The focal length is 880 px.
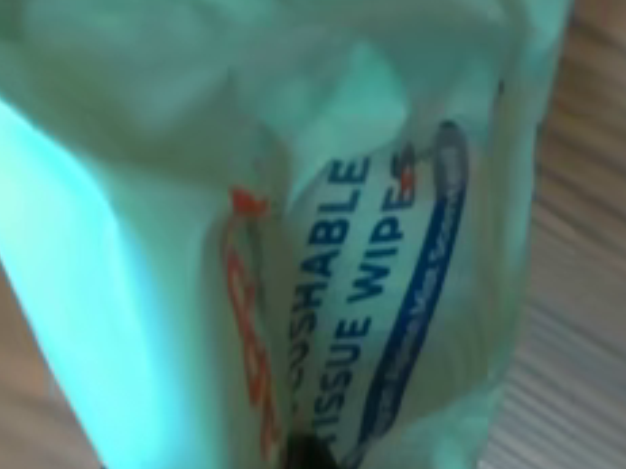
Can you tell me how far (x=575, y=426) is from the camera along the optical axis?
20.5 centimetres

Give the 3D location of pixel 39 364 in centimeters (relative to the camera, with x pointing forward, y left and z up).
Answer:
(25.6, 8.1, -3.8)

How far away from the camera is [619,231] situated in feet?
0.623

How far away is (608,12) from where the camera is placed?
0.179 metres

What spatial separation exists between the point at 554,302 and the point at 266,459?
131 millimetres

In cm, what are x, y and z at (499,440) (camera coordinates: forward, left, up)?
(21.1, -4.2, -4.7)

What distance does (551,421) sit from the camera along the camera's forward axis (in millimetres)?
206

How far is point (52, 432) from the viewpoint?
0.261 m

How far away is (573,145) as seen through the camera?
188mm

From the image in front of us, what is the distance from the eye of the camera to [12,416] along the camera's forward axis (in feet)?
0.870

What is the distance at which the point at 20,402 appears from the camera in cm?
26.3

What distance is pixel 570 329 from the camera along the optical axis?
199 mm

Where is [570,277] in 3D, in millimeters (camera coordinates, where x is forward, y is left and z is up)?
(196, -54, -9)
